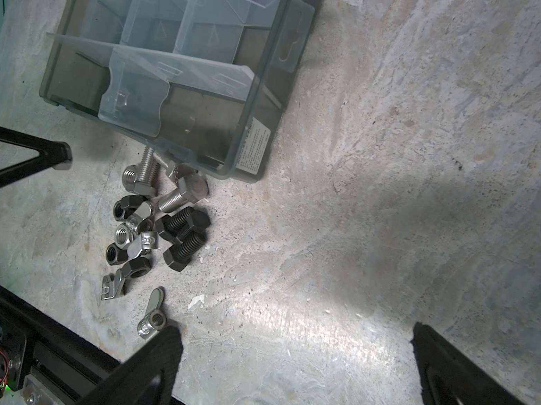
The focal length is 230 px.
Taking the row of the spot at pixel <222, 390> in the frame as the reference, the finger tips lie above it.
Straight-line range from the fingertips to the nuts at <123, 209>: 23.7 centimeters.
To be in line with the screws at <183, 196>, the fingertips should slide 9.4 centimeters left.
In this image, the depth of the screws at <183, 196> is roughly 20.6 centimeters.
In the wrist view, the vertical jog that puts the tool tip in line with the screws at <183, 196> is 0.1 centimeters up.
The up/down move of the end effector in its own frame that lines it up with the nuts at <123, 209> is 2.7 centimeters down.
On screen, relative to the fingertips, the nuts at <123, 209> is higher.
